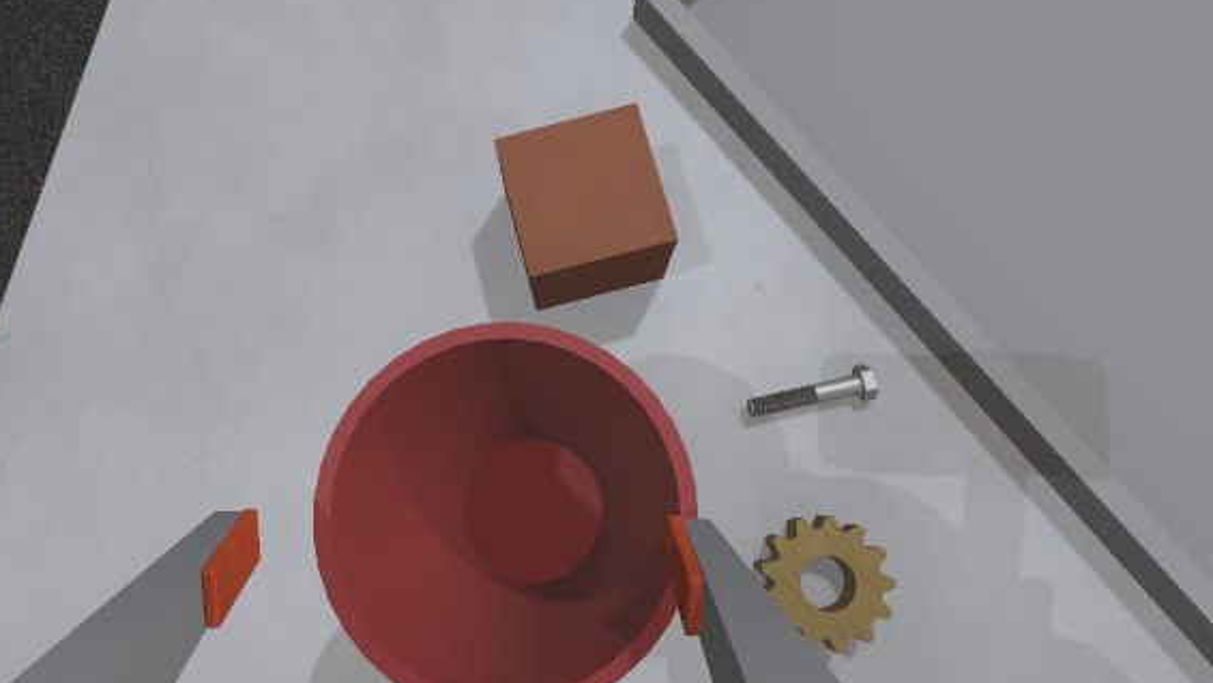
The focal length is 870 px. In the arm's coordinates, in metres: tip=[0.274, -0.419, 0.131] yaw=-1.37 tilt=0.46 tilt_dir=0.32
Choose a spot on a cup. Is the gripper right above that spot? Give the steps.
Cup: pixel (503, 520)
Going straight down, the gripper lands at: (512, 523)
Gap right in the picture ≈ -0.003 m
Gap up in the picture ≈ 0.001 m
Picture right, in the arm's axes = (cos(yaw), sin(yaw)) = (cos(-1.37), sin(-1.37)) = (0.199, -0.980)
Picture up, in the arm's axes = (-sin(yaw), cos(yaw)) = (0.980, 0.199)
Move = gap right · picture right + gap up · picture up = -0.003 · (0.199, -0.980) + 0.001 · (0.980, 0.199) = (0.000, 0.003) m
Goal = tip + move = (0.274, -0.419) + (0.000, 0.003) = (0.274, -0.416) m
Length of the move = √(0.000² + 0.003²) = 0.003 m
Lined up (within 0.02 m)? 0.003 < 0.02, so yes
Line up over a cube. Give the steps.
Cube: pixel (587, 207)
Going straight down, the gripper lands at: (512, 523)
Gap right in the picture ≈ 0.021 m
Gap up in the picture ≈ 0.083 m
Picture right, in the arm's axes = (cos(yaw), sin(yaw)) = (cos(-1.37), sin(-1.37)) = (0.199, -0.980)
Picture up, in the arm's axes = (-sin(yaw), cos(yaw)) = (0.980, 0.199)
Move = gap right · picture right + gap up · picture up = 0.021 · (0.199, -0.980) + 0.083 · (0.980, 0.199) = (0.086, -0.004) m
Goal = tip + move = (0.274, -0.419) + (0.086, -0.004) = (0.360, -0.423) m
Length of the move = √(0.086² + (-0.004)²) = 0.086 m
Lined up before moving (within 0.02 m)? 0.086 ≥ 0.02, so no
